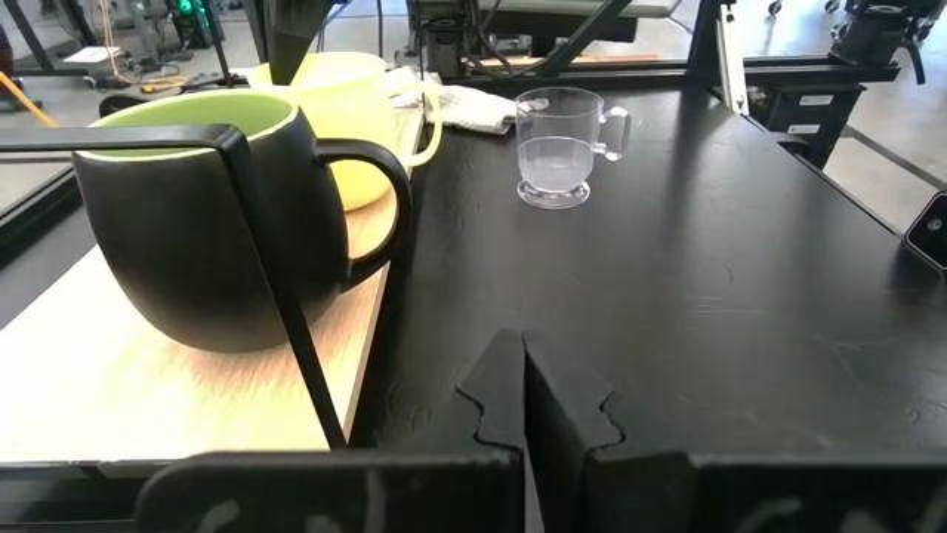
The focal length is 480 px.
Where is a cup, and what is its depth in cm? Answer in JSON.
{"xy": [551, 185], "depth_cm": 43.9}
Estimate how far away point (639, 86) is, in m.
0.71
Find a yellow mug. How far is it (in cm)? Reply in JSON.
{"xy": [341, 89], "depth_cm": 29.7}
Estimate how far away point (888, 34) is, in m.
0.69
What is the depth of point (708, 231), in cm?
40.6
